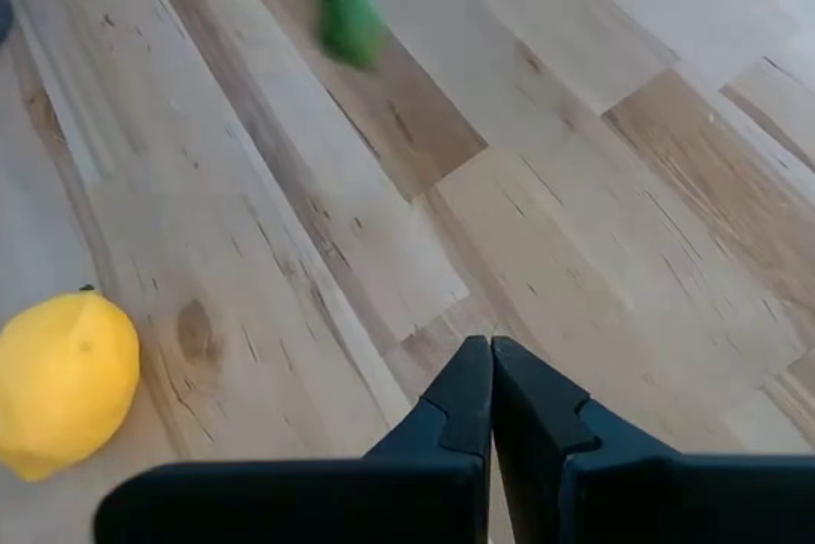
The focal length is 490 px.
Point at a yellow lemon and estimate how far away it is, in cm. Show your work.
Position in the image: (53, 377)
Edges: (1, 331), (108, 438)
Apparent size = sqrt((108 - 1)**2 + (438 - 331)**2) = 151 px
Real size ~ 5.4 cm
Depth = focal length * real size / apparent size = 490 * 5.4 / 151 = 17.5 cm
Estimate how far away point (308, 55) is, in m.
0.251
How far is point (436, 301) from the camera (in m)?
0.198
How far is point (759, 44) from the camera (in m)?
0.204
